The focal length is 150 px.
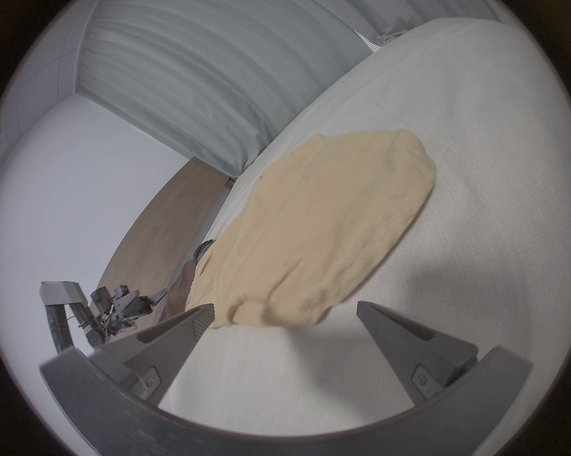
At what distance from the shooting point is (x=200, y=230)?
103.6cm

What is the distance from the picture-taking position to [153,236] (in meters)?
0.797

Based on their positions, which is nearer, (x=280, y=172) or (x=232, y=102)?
(x=280, y=172)

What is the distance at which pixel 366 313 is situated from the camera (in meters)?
0.071

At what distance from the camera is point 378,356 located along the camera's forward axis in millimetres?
57

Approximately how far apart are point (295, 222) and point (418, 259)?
92 mm

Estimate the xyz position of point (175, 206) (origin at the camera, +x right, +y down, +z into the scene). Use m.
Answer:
(-0.785, -0.160, 0.956)

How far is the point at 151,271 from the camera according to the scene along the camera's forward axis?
0.714 metres

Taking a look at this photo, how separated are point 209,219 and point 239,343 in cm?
111.2

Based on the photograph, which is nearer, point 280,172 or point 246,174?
point 280,172

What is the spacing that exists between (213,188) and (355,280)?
1.344 m

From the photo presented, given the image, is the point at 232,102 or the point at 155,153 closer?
the point at 232,102

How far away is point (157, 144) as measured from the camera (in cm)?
105.2

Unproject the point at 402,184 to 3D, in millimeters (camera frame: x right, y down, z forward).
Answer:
(70, -26, 75)

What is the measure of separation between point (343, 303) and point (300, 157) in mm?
223

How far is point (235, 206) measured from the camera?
627mm

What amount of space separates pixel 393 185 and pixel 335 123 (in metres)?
0.262

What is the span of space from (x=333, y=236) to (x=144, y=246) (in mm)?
1107

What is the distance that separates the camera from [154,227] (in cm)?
81.7

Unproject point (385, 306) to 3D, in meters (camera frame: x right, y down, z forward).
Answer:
(0.055, 0.043, 0.069)

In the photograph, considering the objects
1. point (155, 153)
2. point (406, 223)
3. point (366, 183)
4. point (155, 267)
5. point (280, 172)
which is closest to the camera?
point (406, 223)

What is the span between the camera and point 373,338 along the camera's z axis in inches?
2.54

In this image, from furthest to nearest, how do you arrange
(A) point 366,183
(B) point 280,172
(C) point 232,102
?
(C) point 232,102, (B) point 280,172, (A) point 366,183
